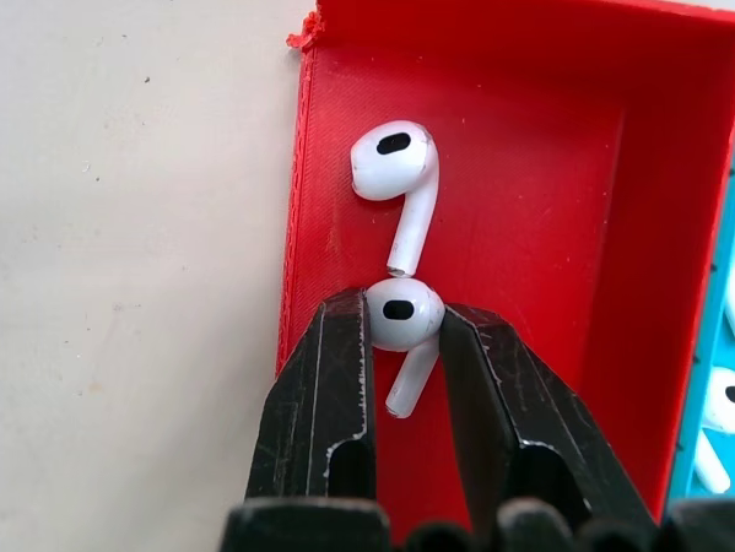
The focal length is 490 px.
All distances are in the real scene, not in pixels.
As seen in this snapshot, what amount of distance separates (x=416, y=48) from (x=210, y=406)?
0.297 feet

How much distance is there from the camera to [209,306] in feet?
0.359

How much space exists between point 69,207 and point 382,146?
0.069 metres

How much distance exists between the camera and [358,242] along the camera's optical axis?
0.362 feet

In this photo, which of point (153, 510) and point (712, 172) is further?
point (153, 510)

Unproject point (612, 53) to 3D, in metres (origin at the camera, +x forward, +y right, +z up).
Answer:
(0.091, 0.046, 0.042)

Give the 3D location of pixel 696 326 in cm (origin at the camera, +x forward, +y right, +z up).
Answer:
(8.4, 5.7, -0.9)

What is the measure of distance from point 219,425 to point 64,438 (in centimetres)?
3.5

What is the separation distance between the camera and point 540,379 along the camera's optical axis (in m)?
0.071

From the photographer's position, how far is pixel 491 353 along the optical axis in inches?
3.01

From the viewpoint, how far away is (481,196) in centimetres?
11.0

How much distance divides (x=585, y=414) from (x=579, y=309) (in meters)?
0.053

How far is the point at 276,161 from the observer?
107mm

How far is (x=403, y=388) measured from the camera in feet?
0.358

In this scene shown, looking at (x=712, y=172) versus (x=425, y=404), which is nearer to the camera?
(x=712, y=172)

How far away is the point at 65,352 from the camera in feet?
0.356

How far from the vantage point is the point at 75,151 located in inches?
4.15

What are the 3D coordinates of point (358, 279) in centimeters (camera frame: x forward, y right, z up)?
(11.2, -0.2, -0.1)

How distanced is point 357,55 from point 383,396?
0.077 meters
